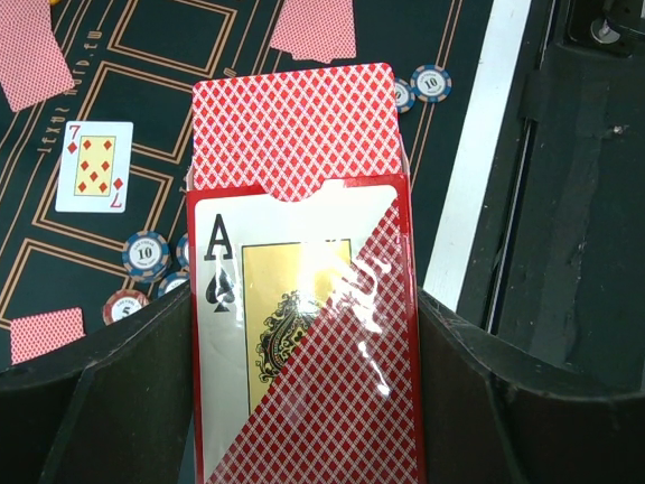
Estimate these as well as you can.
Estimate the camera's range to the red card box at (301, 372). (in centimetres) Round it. Approx. 12 cm.
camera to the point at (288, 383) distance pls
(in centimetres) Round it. Approx. 12 cm.
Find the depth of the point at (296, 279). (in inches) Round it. Approx. 5 in.
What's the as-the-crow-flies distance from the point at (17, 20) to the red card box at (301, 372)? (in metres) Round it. Approx. 0.49 m.
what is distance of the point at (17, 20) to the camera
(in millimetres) Approx. 428 mm.
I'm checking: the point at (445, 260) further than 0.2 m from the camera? Yes.
